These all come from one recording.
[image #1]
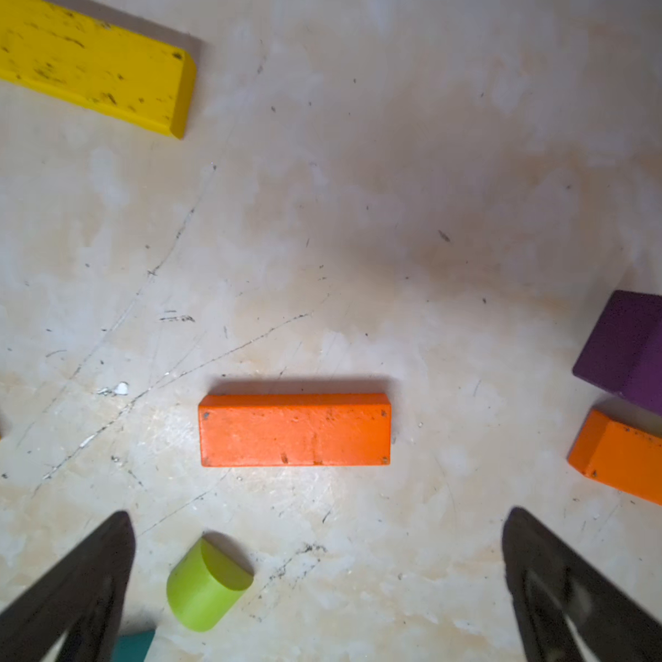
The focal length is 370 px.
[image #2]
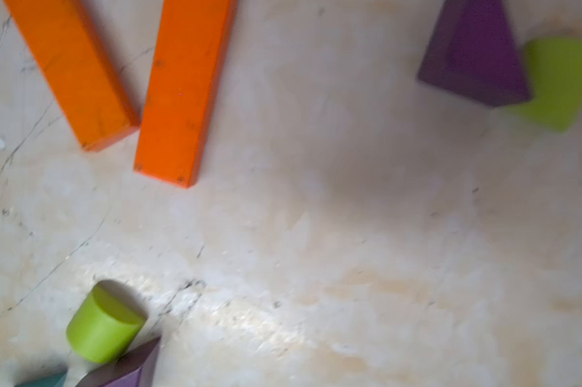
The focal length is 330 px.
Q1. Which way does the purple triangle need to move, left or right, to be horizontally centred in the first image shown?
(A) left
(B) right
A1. A

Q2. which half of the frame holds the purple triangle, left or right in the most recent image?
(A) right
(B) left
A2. A

